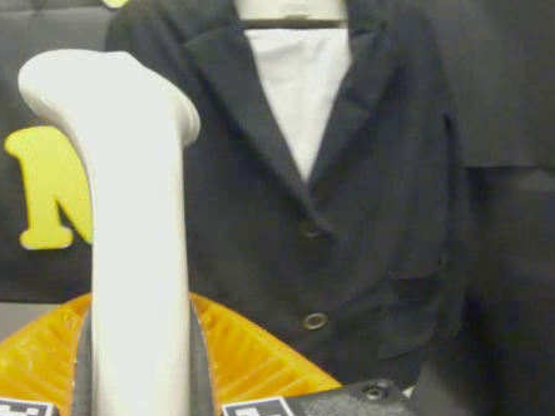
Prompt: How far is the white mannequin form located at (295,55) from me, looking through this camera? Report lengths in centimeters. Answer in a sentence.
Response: The estimated depth of the white mannequin form located at (295,55) from the camera is 40.4 cm.

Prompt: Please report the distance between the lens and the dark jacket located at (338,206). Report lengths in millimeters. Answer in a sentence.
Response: The camera sees the dark jacket located at (338,206) at a depth of 434 mm.

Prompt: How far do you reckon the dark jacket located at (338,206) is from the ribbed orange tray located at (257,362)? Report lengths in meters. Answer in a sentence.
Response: The straight-line distance between the dark jacket located at (338,206) and the ribbed orange tray located at (257,362) is 0.339 m.

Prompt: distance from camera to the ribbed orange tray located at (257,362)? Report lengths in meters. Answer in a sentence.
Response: The ribbed orange tray located at (257,362) has a depth from the camera of 0.106 m.

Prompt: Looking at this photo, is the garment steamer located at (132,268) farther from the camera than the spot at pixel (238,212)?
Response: no

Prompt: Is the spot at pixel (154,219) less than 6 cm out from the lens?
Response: no

